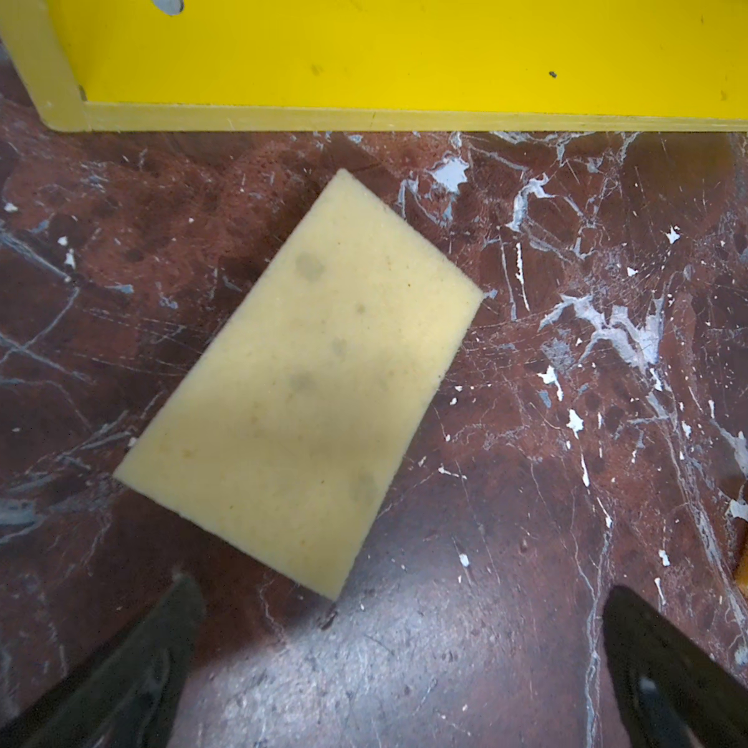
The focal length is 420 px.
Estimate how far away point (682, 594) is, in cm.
21.3
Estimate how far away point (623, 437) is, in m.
0.21
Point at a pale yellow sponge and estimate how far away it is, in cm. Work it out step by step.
Position in the image: (300, 369)
Opposite edges: (222, 538), (436, 248)
Size in pixels = √((436 − 222)² + (538 − 248)²) = 360 px
Physical size ≈ 11.5 cm
Depth = focal length × physical size ÷ size in pixels = 420 × 11.5 ÷ 360 = 13.4 cm
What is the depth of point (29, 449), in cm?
11.9
